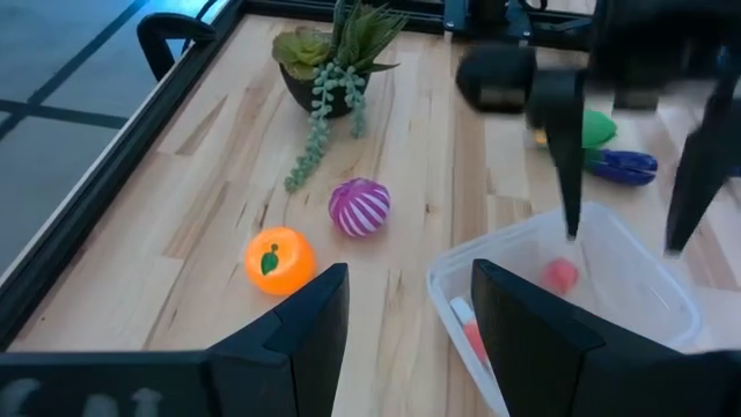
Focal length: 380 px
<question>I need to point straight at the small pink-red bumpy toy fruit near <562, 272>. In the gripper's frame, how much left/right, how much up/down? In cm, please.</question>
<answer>Shift 14.6 centimetres to the right and 9.8 centimetres down.</answer>
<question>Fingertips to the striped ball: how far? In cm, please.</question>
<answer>20.9 centimetres in a straight line.</answer>
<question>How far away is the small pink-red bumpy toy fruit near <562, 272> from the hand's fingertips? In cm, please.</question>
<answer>Approximately 25.1 centimetres.</answer>
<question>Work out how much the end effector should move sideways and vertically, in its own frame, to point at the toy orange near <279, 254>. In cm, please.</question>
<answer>Aligning the claw with the toy orange near <279, 254> in the gripper's frame takes 8.1 centimetres to the left and 7.0 centimetres down.</answer>
